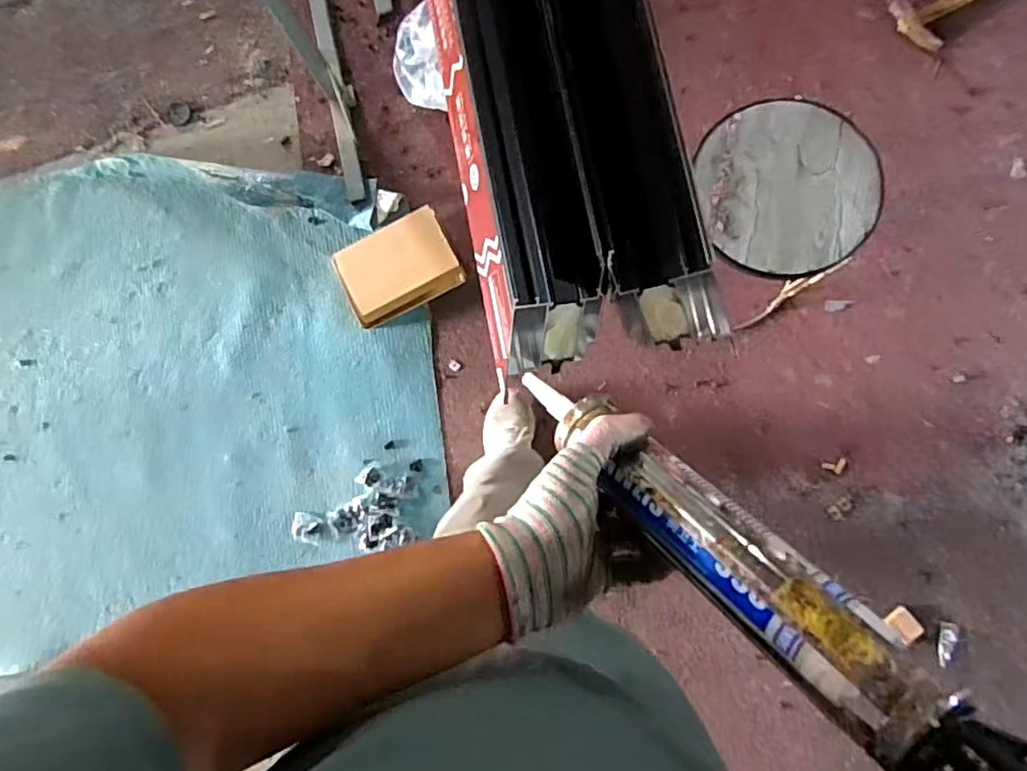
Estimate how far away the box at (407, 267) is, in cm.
145.2
